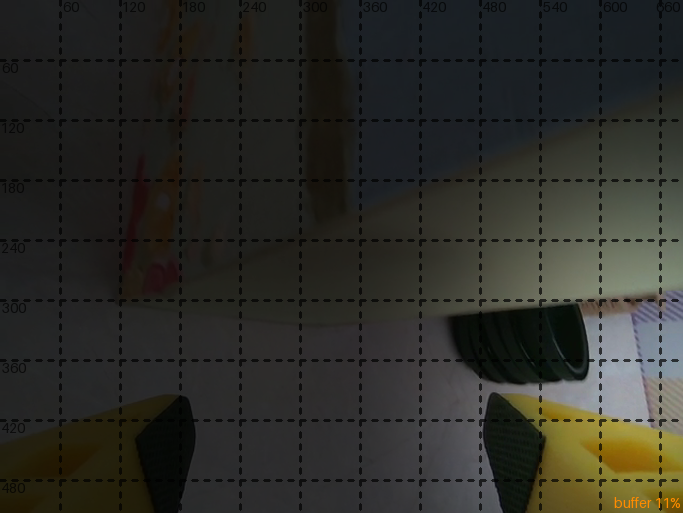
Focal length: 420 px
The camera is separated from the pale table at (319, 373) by two hundred thirty-six millimetres.
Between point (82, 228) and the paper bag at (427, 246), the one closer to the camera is the paper bag at (427, 246).
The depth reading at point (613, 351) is five hundred fifty-five millimetres.
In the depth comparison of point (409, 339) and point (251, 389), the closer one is point (251, 389).
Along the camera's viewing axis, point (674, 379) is six hundred forty-six millimetres out.
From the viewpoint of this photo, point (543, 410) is seventy-nine millimetres away.
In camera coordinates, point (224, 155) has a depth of one hundred eight millimetres.
